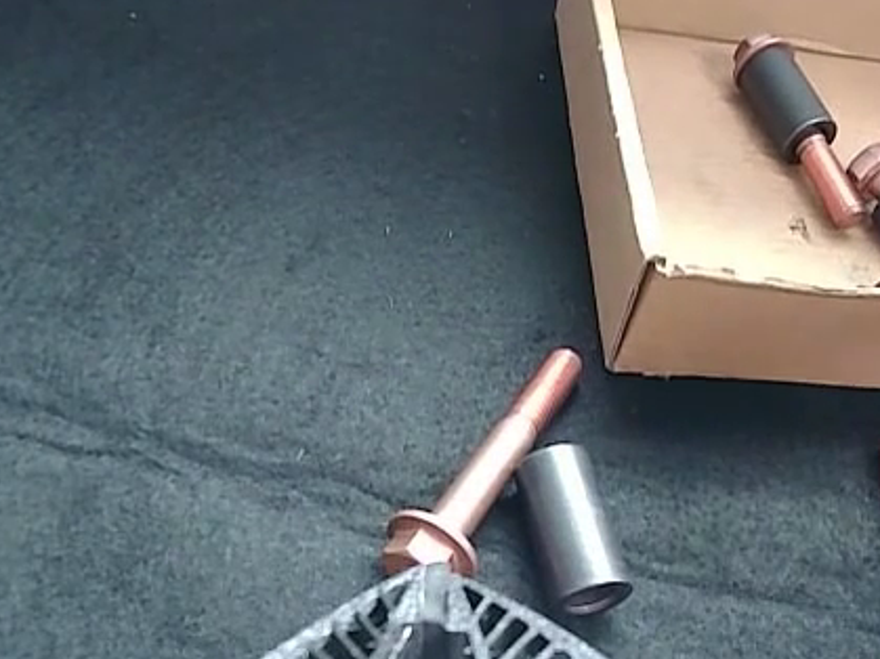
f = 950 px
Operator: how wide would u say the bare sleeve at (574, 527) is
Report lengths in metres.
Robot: 0.018 m
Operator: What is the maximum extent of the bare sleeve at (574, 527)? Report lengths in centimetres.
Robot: 4.3 cm
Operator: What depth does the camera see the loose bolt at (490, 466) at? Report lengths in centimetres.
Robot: 23.1 cm
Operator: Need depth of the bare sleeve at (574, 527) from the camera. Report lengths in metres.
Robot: 0.215 m
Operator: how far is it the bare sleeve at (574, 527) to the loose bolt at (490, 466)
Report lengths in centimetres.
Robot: 2.9 cm
